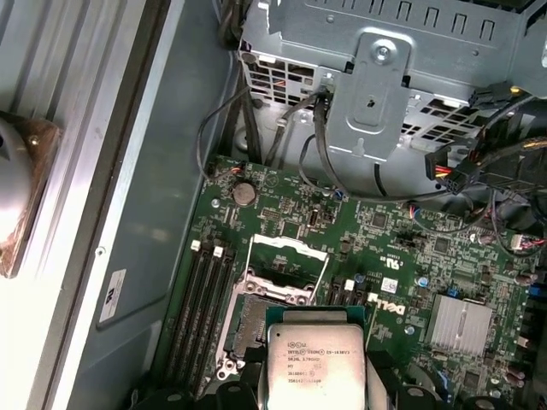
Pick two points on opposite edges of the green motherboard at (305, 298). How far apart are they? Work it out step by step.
True size: about 30.3 cm
Endpoints: (179, 268), (517, 349)
Size in pixels = sqrt((517 - 179)^2 + (349 - 268)^2) = 348 px
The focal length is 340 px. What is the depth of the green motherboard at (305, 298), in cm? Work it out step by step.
Depth = focal length * true size / size in pixels = 340 * 30.3 / 348 = 29.6 cm
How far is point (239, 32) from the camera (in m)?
0.244
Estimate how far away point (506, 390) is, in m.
0.287
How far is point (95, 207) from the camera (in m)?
0.161
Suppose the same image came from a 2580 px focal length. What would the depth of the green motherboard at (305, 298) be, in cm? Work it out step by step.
Depth = focal length * true size / size in pixels = 2580 * 30.3 / 348 = 224.6 cm
